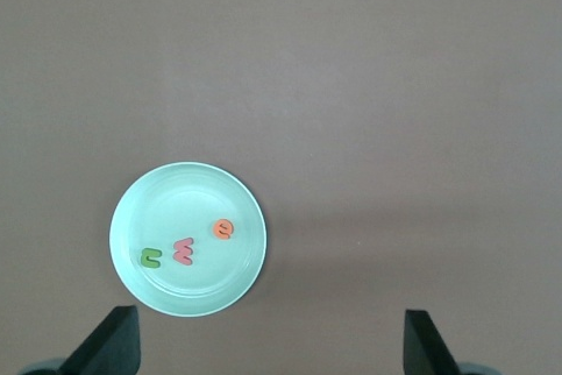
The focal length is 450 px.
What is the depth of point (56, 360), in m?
0.595
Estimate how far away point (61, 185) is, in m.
0.592
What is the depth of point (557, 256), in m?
0.600
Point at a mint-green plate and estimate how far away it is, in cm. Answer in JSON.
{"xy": [187, 239], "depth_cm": 58.9}
